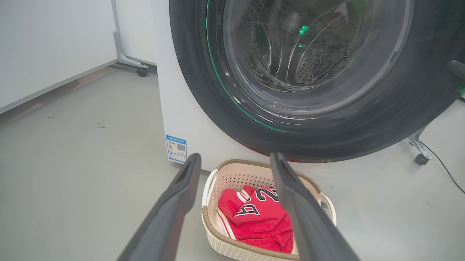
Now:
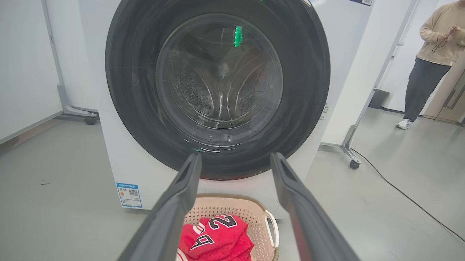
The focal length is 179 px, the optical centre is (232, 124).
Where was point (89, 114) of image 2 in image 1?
[141, 65]
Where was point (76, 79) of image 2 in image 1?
[131, 28]
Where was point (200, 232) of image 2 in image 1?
[245, 200]
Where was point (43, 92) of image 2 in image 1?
[101, 39]
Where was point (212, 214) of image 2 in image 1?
[257, 184]
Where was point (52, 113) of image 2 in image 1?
[108, 60]
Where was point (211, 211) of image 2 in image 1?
[257, 180]
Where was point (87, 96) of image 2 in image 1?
[139, 47]
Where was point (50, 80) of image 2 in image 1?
[107, 27]
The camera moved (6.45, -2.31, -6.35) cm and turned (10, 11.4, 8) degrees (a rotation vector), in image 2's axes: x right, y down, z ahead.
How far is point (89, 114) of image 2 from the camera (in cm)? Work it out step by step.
In image 1: (141, 65)
Lens distortion: small
Without the rotation = (141, 65) rotated by (-10, -11.4, -8) degrees = (89, 109)
Disparity in y = 109 - 114 = -5 px, too small to triangulate
Depth by eye: about 99.7 cm
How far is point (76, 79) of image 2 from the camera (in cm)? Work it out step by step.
In image 1: (131, 28)
Lens distortion: too large to triangulate
Depth by eye: about 94.2 cm
